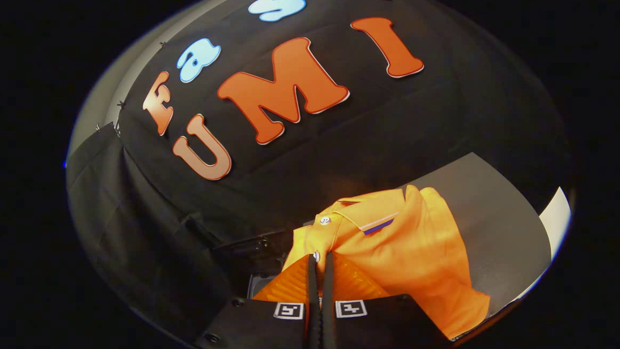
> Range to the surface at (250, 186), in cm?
80.8 centimeters.
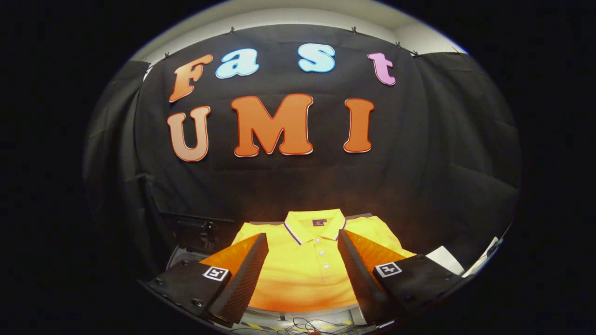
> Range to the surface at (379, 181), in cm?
90.5 centimeters.
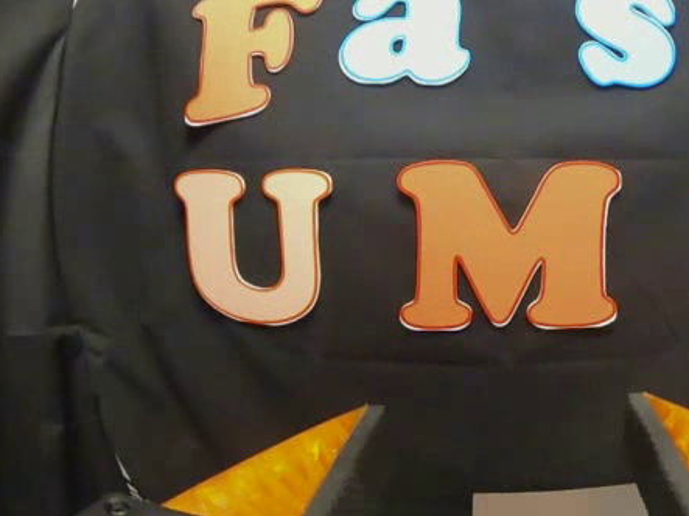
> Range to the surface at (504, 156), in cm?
86.7 centimeters.
